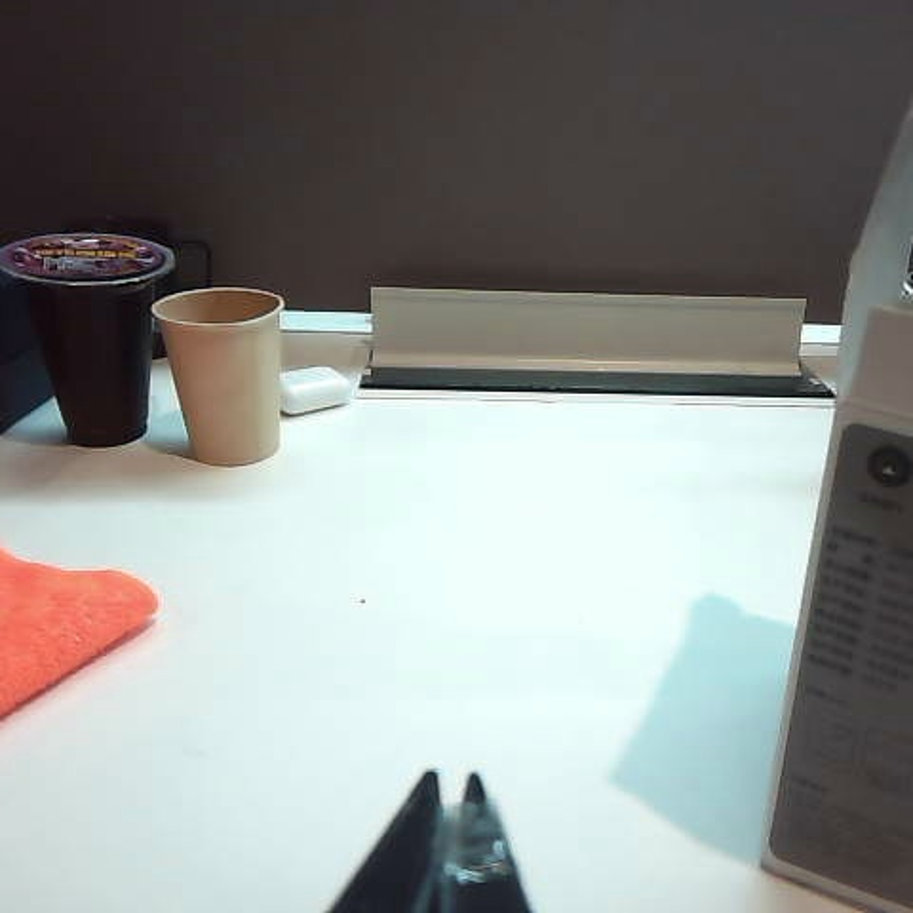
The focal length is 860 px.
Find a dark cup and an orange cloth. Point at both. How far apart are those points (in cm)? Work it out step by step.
Dark cup: pixel (92, 280), depth ≈ 48.5 cm
Orange cloth: pixel (4, 626), depth ≈ 36.0 cm
Difference across the image ≈ 17.1 cm
Depth difference = 48.5 − 36.0 = 12.5 cm
Straight-line distance = √(difference across the image² + depth difference²) = √(17.1² + 12.5²) = 21.2 cm
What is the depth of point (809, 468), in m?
0.560
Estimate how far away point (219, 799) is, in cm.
30.2
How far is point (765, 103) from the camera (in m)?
0.693
